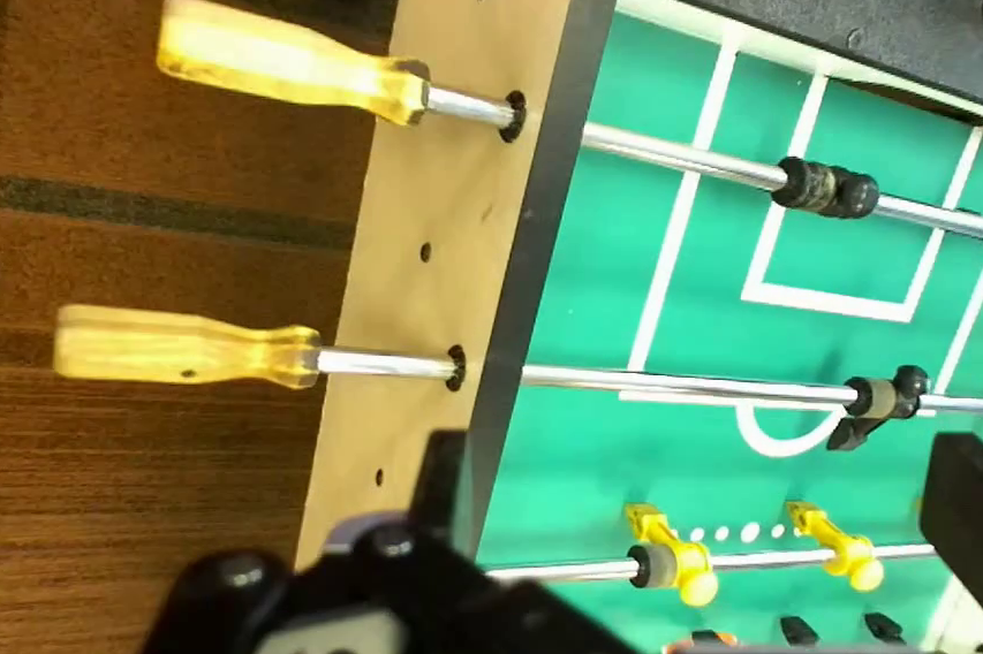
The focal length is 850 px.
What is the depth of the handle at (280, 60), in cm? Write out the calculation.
Physical span ≈ 12.1 cm
Edge pixels: (161, 31), (426, 97)
Span in pixels = √((426 - 161)² + (97 - 31)²) = 273 px
Distance from the camera = focal length × physical span / span in pixels = 850 × 12.1 / 273 = 37.7 cm
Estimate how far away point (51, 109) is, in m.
1.111
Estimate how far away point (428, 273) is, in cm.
56.2
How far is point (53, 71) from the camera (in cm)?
109.6
